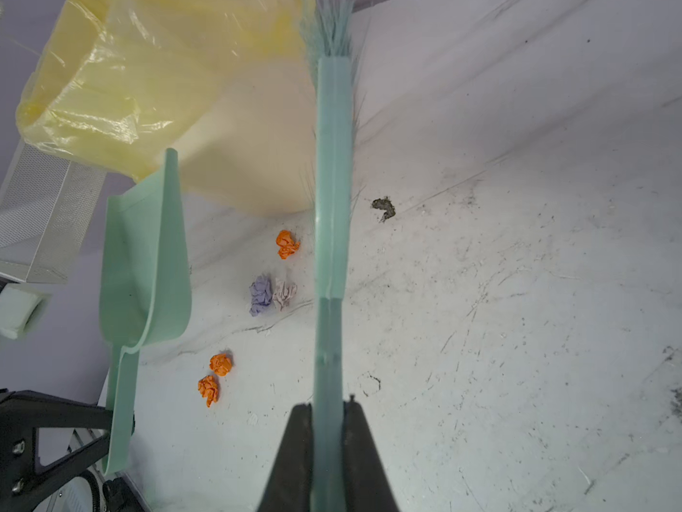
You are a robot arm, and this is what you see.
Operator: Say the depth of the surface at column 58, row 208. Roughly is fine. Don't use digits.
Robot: forty-four centimetres
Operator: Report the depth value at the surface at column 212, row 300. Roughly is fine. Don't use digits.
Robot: forty-nine centimetres
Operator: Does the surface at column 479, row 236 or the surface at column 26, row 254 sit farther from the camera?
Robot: the surface at column 26, row 254
